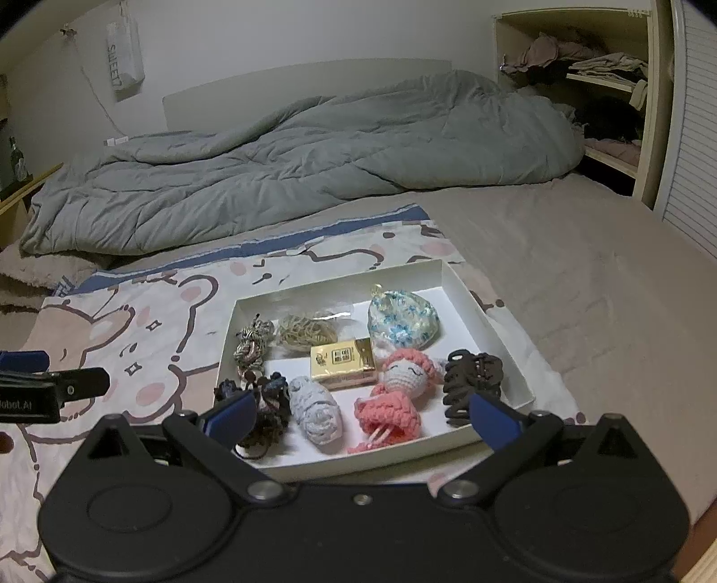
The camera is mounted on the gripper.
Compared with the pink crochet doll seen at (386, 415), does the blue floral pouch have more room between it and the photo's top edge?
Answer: no
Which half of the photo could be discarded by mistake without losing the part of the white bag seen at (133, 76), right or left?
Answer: right
